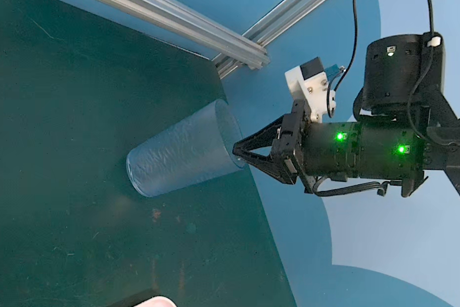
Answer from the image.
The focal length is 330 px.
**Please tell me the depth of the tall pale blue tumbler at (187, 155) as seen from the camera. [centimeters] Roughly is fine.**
The tall pale blue tumbler at (187, 155) sits about 39cm away.

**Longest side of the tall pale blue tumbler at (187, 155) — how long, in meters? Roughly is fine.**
Roughly 0.15m at its longest.

